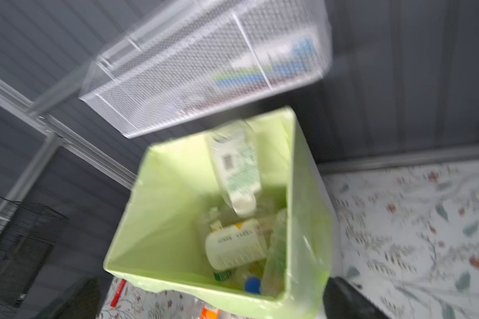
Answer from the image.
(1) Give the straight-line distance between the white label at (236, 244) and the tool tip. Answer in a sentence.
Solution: The white label at (236, 244) lies roughly 316 mm from the fingertips.
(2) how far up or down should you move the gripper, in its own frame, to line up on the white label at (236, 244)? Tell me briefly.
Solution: You'd move 214 mm down.
